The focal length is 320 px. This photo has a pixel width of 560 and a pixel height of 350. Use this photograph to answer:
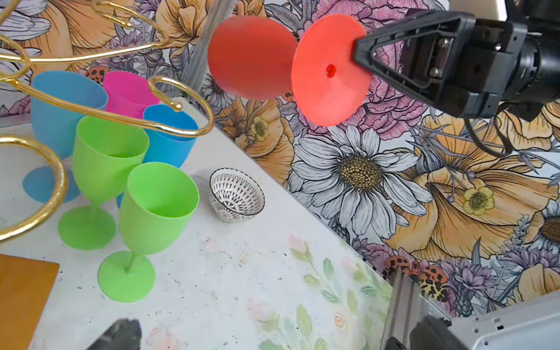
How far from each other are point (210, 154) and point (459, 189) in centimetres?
56.0

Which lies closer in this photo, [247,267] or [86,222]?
[86,222]

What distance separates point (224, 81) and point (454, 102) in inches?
8.22

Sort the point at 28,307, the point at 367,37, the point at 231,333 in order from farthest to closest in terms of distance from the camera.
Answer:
the point at 231,333
the point at 28,307
the point at 367,37

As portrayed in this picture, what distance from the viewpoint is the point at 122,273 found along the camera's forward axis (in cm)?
46.1

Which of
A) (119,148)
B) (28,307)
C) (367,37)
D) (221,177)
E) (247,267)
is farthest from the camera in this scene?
(221,177)

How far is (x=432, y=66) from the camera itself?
0.817ft

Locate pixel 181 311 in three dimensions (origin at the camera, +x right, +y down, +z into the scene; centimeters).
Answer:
(-14.0, 17.9, 46.8)

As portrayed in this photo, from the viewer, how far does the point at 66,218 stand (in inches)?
18.68

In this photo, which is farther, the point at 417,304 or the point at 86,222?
the point at 417,304

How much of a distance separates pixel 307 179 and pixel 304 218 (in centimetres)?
13.0

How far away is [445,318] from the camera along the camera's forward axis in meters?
0.776

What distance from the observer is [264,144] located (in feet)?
2.932

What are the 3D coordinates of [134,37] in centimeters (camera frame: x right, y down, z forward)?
(-31.1, -27.7, 67.7)

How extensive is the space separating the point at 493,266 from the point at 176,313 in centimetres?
67.0

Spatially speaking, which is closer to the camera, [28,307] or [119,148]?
[28,307]

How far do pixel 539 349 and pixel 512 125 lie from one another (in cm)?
38.5

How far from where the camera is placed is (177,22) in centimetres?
74.8

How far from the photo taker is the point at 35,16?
1.626ft

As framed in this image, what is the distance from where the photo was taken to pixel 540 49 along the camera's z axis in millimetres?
264

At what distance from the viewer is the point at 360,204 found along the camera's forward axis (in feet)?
2.697

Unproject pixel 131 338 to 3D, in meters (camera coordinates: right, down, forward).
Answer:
(-0.041, 0.042, 0.092)

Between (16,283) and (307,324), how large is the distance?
0.413m
